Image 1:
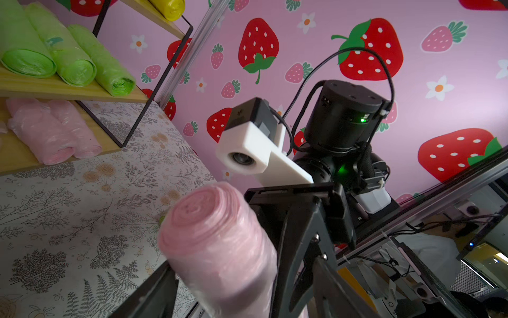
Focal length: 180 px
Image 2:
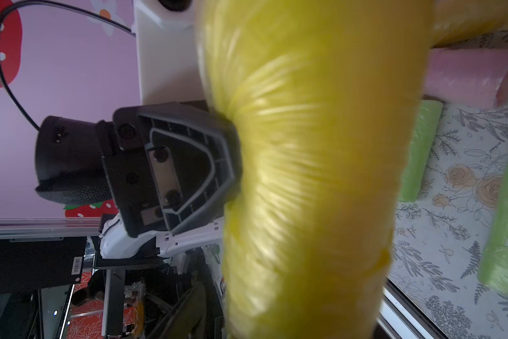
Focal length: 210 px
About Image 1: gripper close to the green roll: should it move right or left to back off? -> Right
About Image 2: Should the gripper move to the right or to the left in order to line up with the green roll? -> Right
